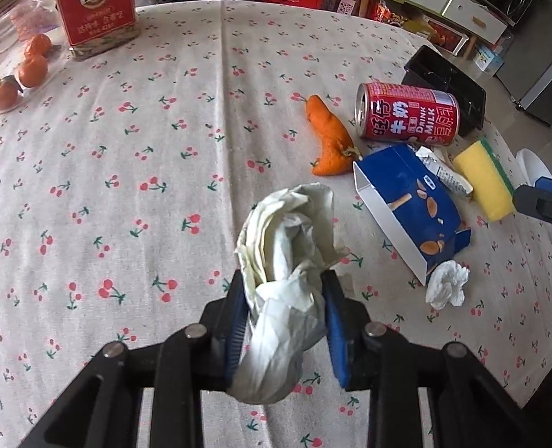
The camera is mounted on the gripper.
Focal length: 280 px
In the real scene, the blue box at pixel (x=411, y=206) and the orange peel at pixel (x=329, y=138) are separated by 8 cm, point to point.
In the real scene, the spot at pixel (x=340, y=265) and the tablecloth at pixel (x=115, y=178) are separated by 17 cm, point to point.
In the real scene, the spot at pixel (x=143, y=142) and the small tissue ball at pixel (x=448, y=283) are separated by 25 cm, point to point.
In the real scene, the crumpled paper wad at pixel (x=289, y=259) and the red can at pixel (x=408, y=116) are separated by 17 cm, point to point.
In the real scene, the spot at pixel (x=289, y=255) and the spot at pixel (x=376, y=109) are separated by 16 cm, point to point.
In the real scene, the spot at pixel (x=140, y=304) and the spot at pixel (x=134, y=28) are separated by 29 cm, point to point.
